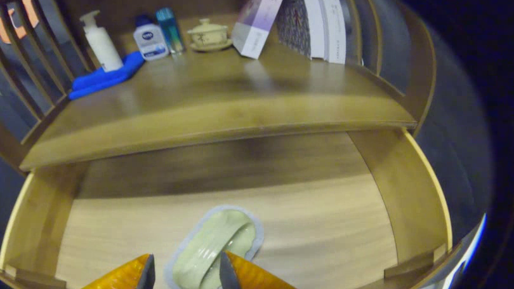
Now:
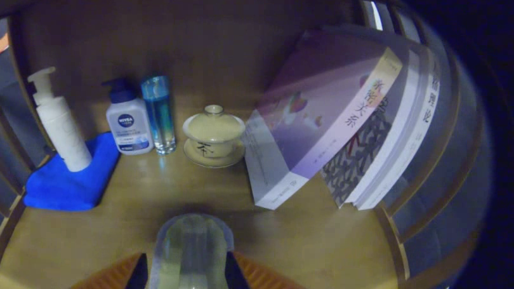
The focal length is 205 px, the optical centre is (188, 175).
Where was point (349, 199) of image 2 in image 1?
[314, 52]
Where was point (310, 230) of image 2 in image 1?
[287, 66]
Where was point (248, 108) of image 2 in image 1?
[231, 22]
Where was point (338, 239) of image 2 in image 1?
[313, 70]
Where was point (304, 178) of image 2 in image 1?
[265, 30]
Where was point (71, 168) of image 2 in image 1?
[107, 69]
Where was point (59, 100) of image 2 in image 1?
[101, 28]
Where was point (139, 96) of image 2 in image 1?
[155, 21]
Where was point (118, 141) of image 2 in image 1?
[143, 51]
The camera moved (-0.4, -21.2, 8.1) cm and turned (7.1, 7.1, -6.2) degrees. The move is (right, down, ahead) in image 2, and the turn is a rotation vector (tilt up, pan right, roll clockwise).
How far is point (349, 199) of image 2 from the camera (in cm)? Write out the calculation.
In image 1: (314, 52)
Lens distortion: too large to triangulate
Depth by eye: about 19.7 cm
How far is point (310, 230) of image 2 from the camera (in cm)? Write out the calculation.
In image 1: (287, 66)
Lens distortion: too large to triangulate
Depth by eye: about 19.4 cm
